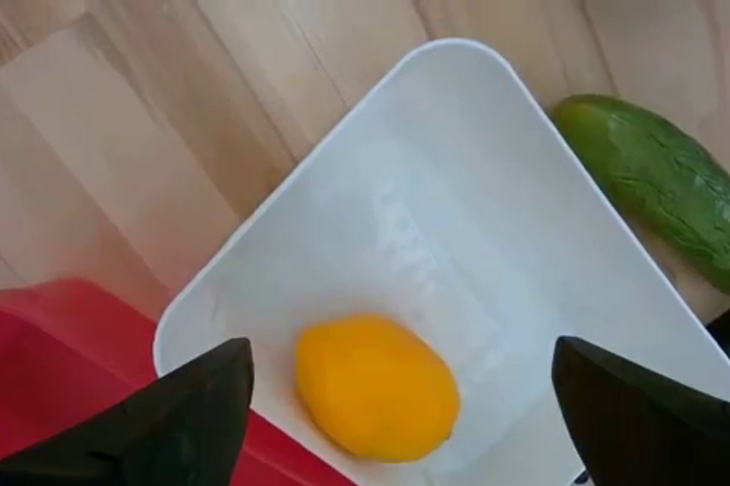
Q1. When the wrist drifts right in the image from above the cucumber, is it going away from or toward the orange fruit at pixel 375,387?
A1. away from

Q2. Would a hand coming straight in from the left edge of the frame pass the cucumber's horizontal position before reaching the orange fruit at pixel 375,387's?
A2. no

